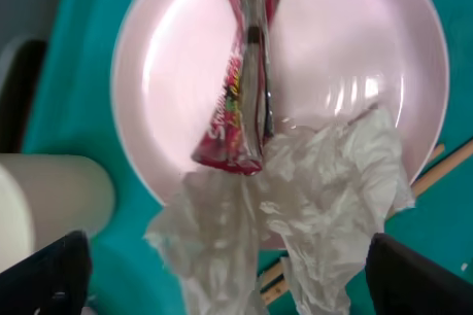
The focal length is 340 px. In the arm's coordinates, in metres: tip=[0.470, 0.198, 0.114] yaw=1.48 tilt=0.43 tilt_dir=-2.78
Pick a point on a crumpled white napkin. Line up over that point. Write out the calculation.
Crumpled white napkin: at (313, 201)
Going straight down, the gripper lands at: (259, 186)
Error right in the image ≈ 0.029 m
Error up in the image ≈ -0.006 m
Image right, in the arm's axes = (cos(yaw), sin(yaw)) = (cos(1.48), sin(1.48)) = (0.091, 0.996)
Image up, in the arm's axes = (-sin(yaw), cos(yaw)) = (-0.996, 0.091)
Move = error right * image right + error up * image up = 0.029 * (0.091, 0.996) + (-0.006) * (-0.996, 0.091) = (0.009, 0.028) m
Target = tip + move = (0.470, 0.198) + (0.009, 0.028) = (0.479, 0.226) m
Length of the move = sqrt(0.009^2 + 0.028^2) = 0.029 m
Already lined up (within 0.02 m)? 0.029 >= 0.02, so no
